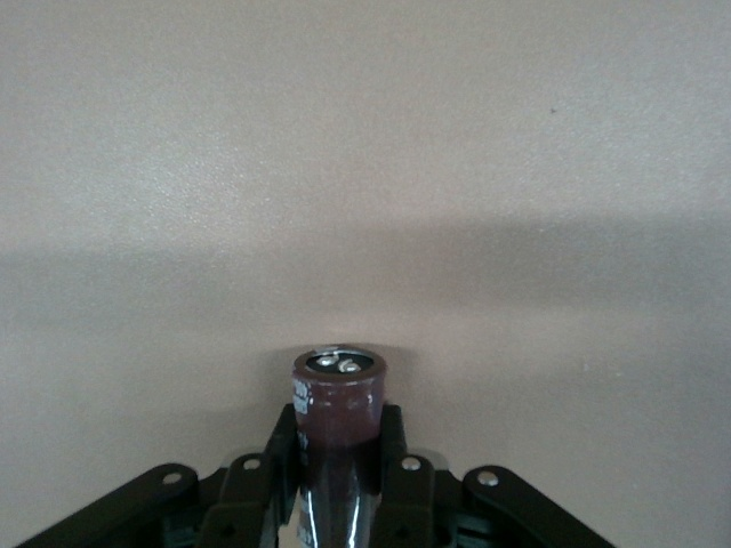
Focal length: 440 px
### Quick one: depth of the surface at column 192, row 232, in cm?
The depth is 15.8 centimetres.

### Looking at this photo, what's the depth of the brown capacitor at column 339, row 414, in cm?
It's roughly 12.5 centimetres from the lens.

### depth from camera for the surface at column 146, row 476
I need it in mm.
Maybe 111 millimetres.

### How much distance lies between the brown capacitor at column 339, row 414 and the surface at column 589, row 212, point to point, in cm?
I get 10.7 centimetres.

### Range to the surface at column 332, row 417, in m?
0.125 metres from the camera.

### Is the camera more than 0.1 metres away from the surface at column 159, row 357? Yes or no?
yes

